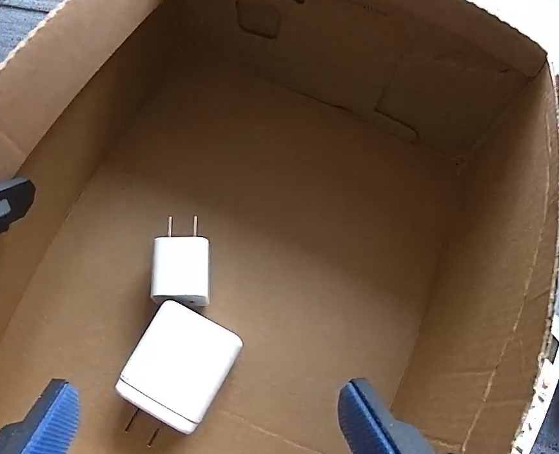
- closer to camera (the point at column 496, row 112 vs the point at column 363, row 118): the point at column 496, row 112
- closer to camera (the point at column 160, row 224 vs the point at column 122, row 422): the point at column 122, row 422
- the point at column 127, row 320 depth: 19.0 centimetres
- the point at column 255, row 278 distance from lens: 20.8 centimetres
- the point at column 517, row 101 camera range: 18.5 centimetres
